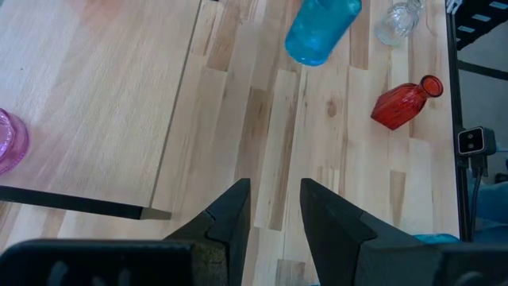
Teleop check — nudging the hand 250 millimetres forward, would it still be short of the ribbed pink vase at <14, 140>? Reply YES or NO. NO.
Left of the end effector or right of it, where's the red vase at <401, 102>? Right.
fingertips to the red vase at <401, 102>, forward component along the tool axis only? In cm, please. ~32.7 centimetres.
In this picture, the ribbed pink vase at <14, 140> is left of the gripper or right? Left.
